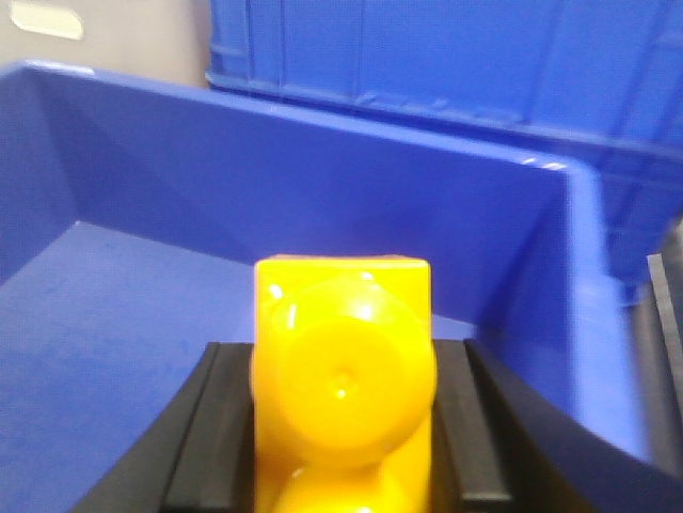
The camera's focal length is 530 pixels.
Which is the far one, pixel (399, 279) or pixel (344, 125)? pixel (344, 125)
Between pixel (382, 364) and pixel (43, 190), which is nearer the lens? pixel (382, 364)
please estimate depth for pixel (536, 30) 38.1 cm
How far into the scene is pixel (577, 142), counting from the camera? 41.6 cm
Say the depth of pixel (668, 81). 37.6 cm
